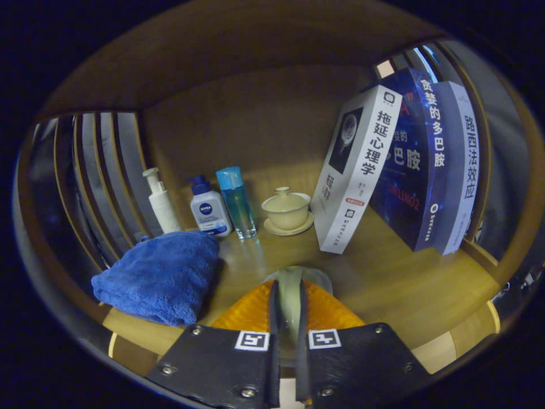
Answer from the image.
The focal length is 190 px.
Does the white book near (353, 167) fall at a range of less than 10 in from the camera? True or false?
True.
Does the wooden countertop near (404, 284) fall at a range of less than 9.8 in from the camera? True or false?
True.
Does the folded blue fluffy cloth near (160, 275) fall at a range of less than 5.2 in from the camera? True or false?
False.
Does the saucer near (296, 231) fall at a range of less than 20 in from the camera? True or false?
True.
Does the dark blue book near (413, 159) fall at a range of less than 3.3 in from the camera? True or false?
False.
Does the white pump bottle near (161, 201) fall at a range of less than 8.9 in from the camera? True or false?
False.
